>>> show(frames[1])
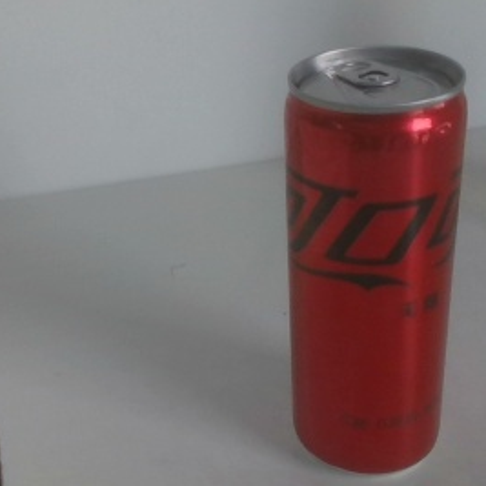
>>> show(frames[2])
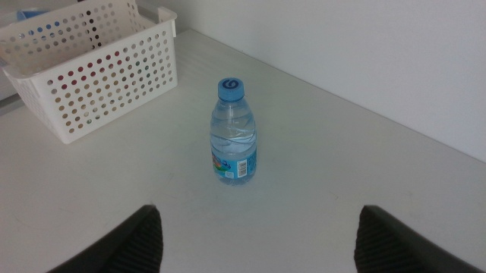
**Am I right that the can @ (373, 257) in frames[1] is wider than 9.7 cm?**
no

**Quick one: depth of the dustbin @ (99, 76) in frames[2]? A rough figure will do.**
54 cm

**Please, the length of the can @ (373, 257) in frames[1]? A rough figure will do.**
16 cm

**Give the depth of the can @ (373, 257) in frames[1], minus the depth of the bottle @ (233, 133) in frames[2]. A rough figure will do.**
-18 cm

